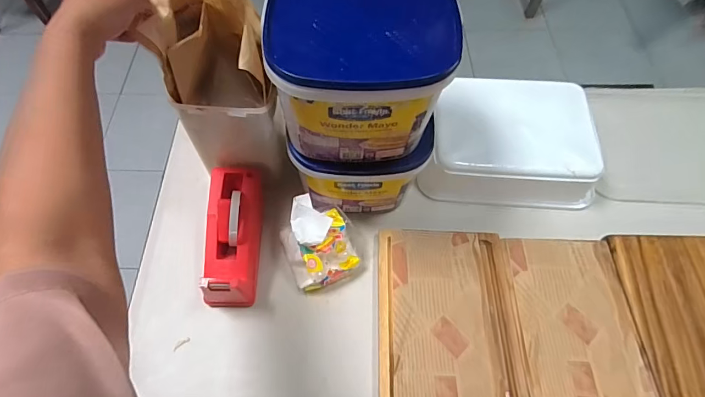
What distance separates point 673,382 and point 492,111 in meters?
0.45

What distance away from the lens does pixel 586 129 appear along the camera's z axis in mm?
697

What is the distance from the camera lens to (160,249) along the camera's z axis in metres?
0.68

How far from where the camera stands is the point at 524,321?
24.50 inches

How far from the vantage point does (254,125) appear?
56.7cm

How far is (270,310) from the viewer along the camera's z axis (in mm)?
642

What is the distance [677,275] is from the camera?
0.67 metres

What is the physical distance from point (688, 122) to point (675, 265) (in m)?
0.42

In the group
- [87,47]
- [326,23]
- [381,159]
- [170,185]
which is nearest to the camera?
[87,47]

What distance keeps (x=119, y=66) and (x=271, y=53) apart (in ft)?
5.00

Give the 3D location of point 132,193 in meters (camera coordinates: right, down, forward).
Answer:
(-0.919, -0.021, 1.606)

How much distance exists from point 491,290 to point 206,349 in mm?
445

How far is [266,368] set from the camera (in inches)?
23.78

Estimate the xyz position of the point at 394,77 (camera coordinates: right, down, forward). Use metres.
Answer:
(0.042, -0.123, 0.404)

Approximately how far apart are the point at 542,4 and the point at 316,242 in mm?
2254

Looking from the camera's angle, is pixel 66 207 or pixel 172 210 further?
pixel 172 210

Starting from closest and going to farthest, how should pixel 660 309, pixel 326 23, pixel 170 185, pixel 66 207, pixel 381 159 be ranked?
pixel 66 207 < pixel 326 23 < pixel 381 159 < pixel 660 309 < pixel 170 185

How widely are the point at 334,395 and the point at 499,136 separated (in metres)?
0.47

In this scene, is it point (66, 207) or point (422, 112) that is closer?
point (66, 207)

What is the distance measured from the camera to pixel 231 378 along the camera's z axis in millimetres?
594

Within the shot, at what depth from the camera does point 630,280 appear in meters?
0.67

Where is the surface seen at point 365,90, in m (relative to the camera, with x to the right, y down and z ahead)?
(0.013, -0.112, 0.410)

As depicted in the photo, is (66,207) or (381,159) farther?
(381,159)
